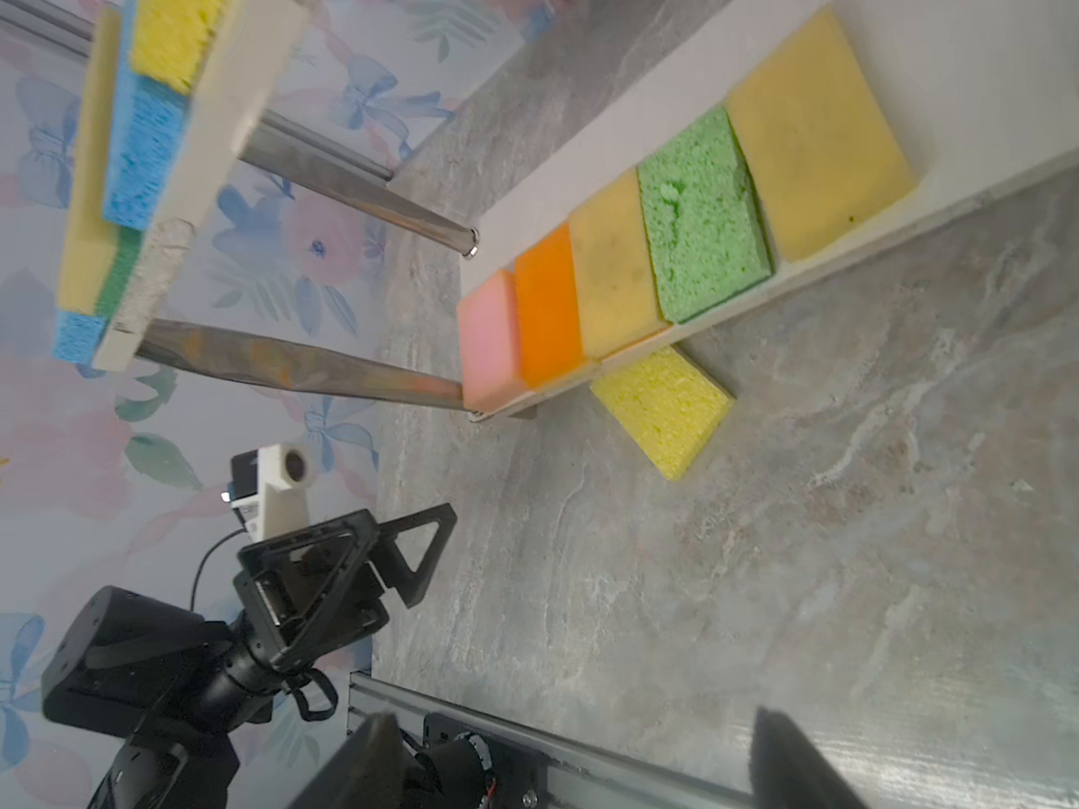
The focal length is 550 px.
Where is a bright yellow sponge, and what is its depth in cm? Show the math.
Position in the image: (667, 403)
Edge pixels: (630, 434), (703, 372)
Apparent size = √((703 − 630)² + (434 − 372)²) = 96 px
Actual size ≈ 7.8 cm
Distance = focal length × actual size / apparent size = 550 × 7.8 / 96 = 44.7 cm
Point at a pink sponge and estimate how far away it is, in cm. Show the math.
Position in the image: (487, 312)
Edge pixels: (483, 284), (497, 410)
Apparent size = √((497 − 483)² + (410 − 284)²) = 127 px
Actual size ≈ 10.9 cm
Distance = focal length × actual size / apparent size = 550 × 10.9 / 127 = 47.2 cm
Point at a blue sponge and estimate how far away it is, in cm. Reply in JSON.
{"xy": [150, 107], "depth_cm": 18.4}
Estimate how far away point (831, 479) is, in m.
0.364
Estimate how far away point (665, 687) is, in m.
0.430
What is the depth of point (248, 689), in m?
0.359
